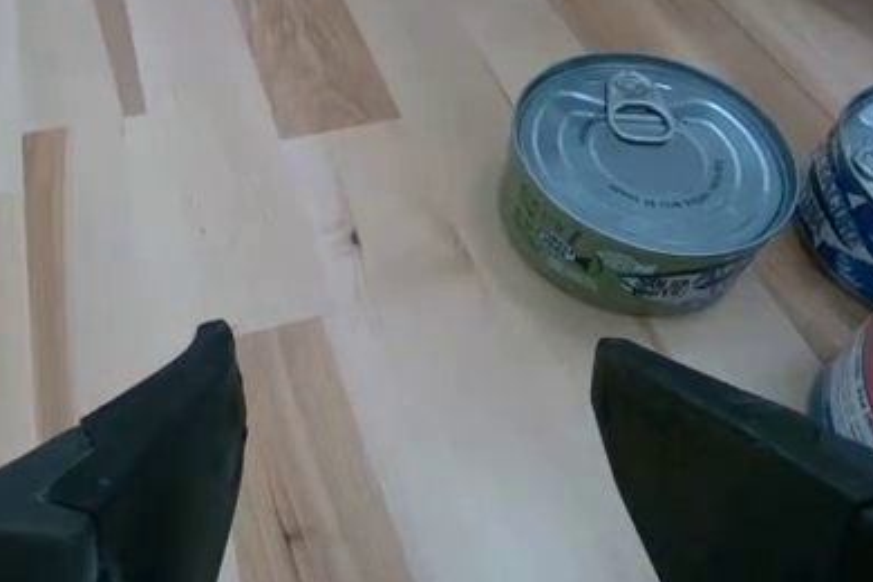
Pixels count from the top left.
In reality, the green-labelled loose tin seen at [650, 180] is 8.0cm wide.
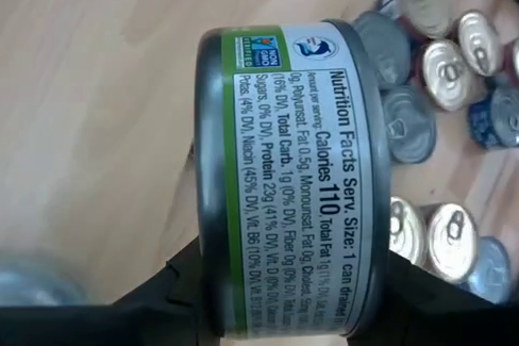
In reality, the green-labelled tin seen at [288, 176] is 3.7cm wide.
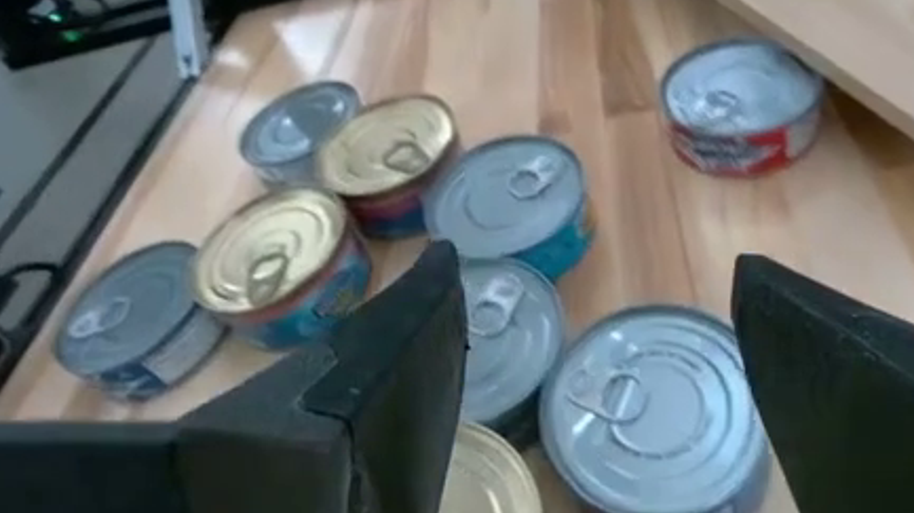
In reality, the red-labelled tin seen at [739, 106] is 8.0cm wide.
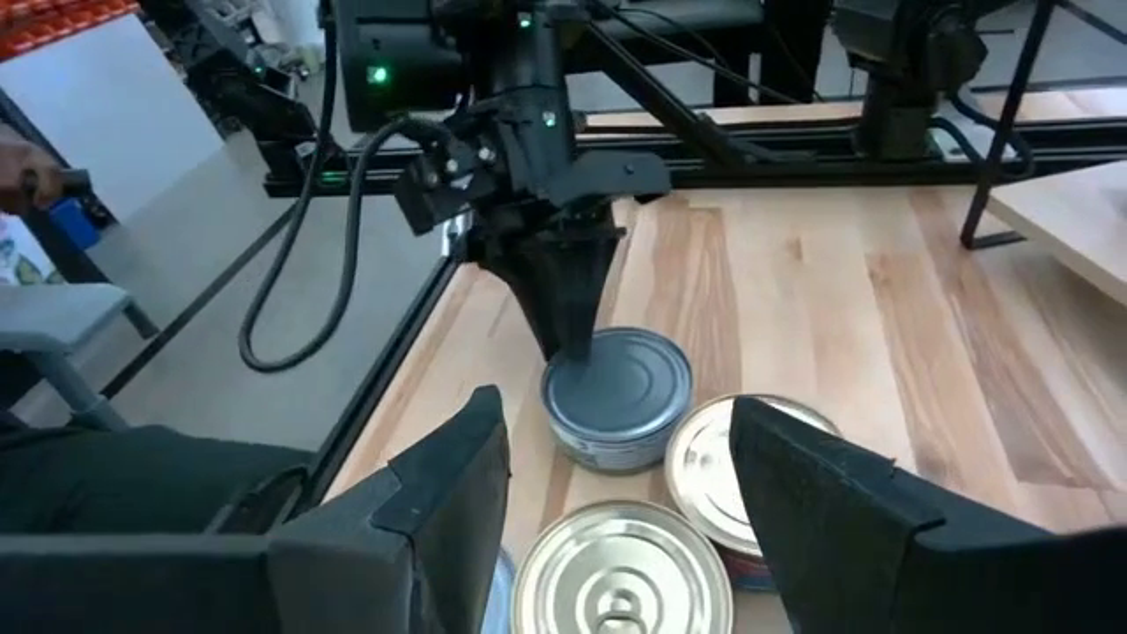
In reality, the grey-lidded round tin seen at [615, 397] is 8.0cm wide.
